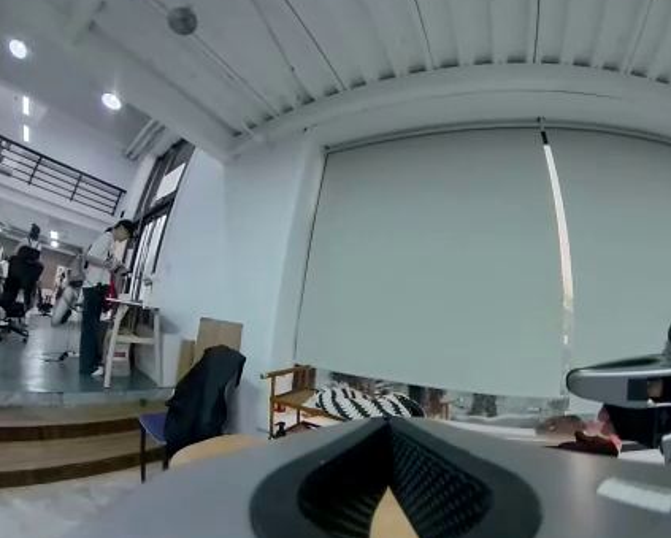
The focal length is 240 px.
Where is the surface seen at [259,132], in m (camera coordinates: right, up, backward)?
(-0.783, 1.346, -2.265)

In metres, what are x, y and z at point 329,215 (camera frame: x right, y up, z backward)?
(-0.054, 0.419, -1.874)

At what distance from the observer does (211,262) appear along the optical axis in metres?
2.216

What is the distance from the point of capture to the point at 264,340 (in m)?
1.621

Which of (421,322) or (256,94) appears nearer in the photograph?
(421,322)

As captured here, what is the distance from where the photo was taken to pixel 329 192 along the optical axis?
194.5 centimetres

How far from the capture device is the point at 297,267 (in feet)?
5.876

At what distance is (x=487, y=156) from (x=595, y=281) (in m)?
1.063

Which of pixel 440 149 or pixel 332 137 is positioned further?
pixel 332 137

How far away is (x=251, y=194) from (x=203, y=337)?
1.319 meters

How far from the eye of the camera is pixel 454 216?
4.487ft

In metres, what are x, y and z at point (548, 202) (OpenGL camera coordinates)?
(1.251, 0.456, -1.081)

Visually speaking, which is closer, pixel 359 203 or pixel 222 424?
pixel 222 424

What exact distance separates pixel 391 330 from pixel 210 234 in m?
2.014

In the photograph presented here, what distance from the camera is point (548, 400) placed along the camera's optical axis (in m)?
0.861

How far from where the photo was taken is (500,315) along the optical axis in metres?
1.080

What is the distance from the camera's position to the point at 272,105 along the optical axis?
2.078 meters

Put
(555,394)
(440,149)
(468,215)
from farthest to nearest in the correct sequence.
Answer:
1. (440,149)
2. (468,215)
3. (555,394)

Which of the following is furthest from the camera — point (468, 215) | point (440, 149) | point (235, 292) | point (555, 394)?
point (235, 292)

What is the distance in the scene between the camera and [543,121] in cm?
117.7

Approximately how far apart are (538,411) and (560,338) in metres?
0.496

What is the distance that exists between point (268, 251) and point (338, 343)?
85.3 centimetres

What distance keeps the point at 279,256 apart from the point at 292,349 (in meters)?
0.679
